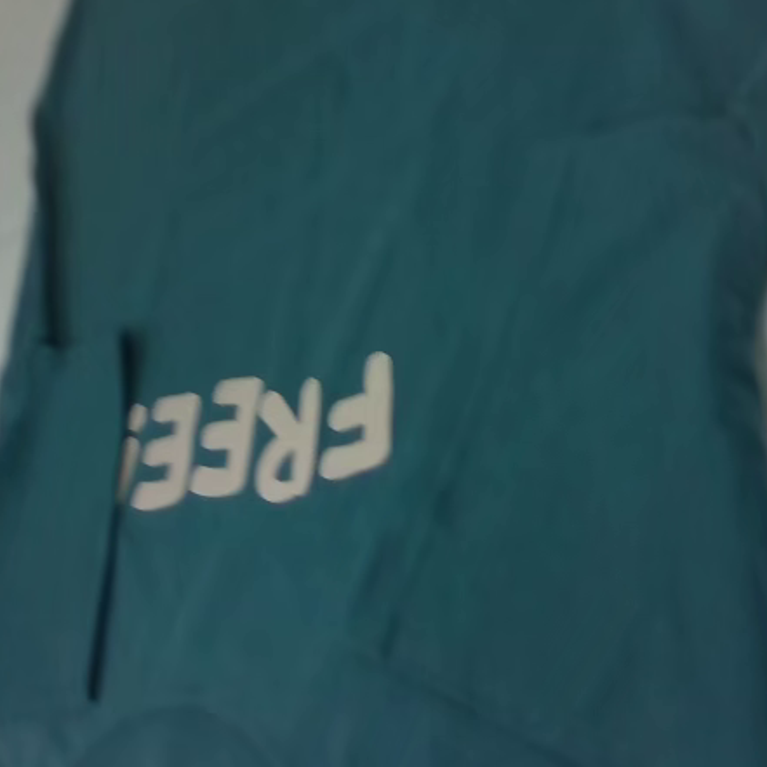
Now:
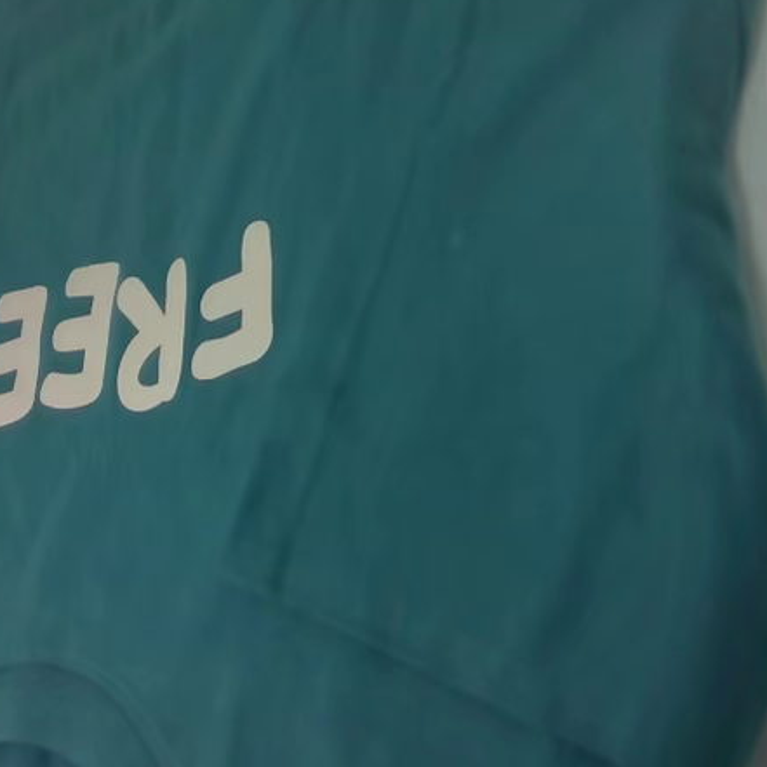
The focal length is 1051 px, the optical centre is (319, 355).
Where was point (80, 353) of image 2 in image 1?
[225, 452]
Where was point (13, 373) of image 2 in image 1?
[167, 464]
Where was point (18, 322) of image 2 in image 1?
[172, 422]
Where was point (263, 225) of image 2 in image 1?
[384, 357]
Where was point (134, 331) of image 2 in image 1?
[272, 435]
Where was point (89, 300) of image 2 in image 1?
[234, 407]
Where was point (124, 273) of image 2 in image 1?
[264, 388]
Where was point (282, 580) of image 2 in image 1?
[391, 648]
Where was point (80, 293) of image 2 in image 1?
[226, 401]
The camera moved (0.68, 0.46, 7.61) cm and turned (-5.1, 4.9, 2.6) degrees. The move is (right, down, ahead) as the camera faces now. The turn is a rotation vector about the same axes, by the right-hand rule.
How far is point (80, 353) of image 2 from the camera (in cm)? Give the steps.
Same point in image 1: (225, 452)
Lens distortion: small
Corrected for the turn = (225, 452) rotated by (5.1, -4.9, -2.6) degrees = (136, 365)
Parallax in x = 136 - 80 = 56 px
Pixels from centre = 136 - 319 = -183 px
Depth = (focal length * move right - pixels from centre * move ahead) / parallax = (1051 * 0.68 - (-183) * 7.61) / 56 = (714.68 - (-1392.63)) / 56 = 2107.31 / 56 = 37.6 cm
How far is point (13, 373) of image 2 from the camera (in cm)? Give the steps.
Same point in image 1: (167, 464)
Lens distortion: small
Corrected for the turn = (167, 464) rotated by (5.1, -4.9, -2.6) degrees = (78, 380)
Parallax in x = 78 - 13 = 65 px
Pixels from centre = 78 - 319 = -241 px
Depth = (focal length * move right - pixels from centre * move ahead) / parallax = (1051 * 0.68 - (-241) * 7.61) / 65 = (714.68 - (-1834.01)) / 65 = 2548.69 / 65 = 39.2 cm
